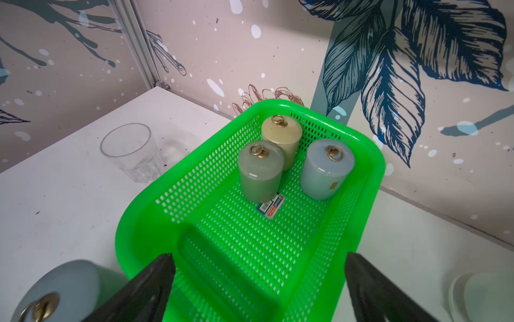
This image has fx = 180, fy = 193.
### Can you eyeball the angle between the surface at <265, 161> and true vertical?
71 degrees

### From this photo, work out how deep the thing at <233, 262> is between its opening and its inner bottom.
9 cm

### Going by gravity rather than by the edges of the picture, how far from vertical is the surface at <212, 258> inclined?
88 degrees

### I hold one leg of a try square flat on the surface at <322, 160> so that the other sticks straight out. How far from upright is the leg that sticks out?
22 degrees

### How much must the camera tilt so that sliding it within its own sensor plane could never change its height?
40 degrees

